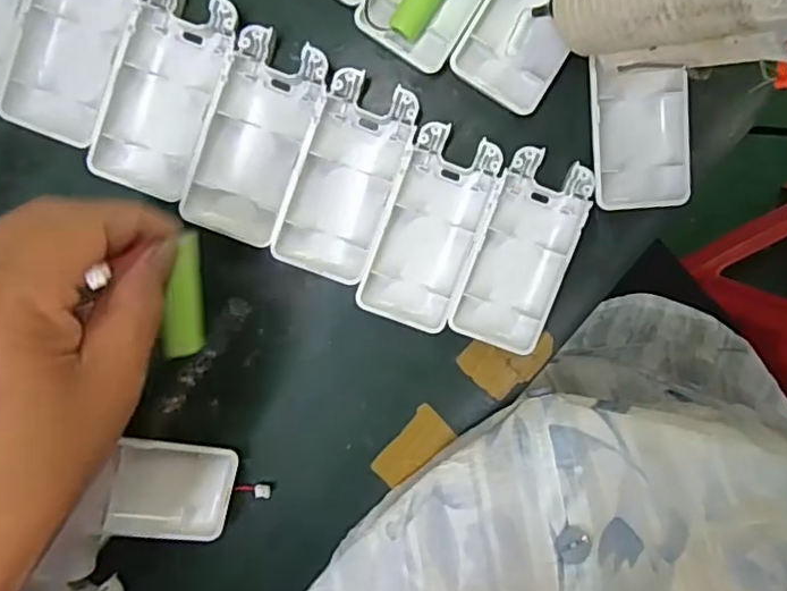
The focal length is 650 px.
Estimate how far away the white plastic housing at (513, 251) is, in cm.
32.1
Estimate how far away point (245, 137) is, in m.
0.30
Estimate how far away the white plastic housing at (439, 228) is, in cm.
31.7
